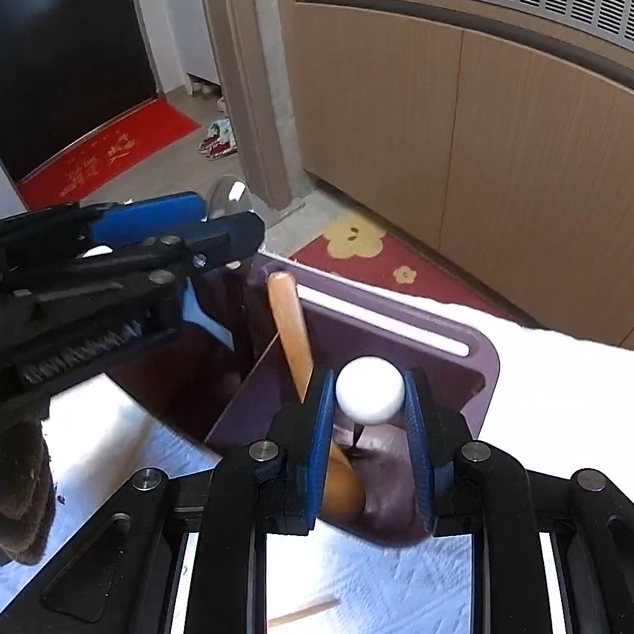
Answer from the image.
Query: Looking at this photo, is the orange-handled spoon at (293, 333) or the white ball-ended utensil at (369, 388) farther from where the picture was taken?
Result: the orange-handled spoon
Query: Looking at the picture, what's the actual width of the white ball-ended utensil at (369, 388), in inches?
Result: roughly 0.8 in
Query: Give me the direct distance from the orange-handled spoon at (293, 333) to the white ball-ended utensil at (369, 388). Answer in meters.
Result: roughly 0.067 m
